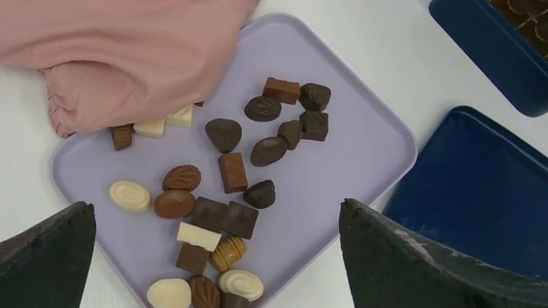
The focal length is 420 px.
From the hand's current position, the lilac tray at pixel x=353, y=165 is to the right.
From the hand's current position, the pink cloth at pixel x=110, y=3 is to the left.
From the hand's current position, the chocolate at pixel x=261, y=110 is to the right.
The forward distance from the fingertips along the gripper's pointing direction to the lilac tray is seventeen centimetres.
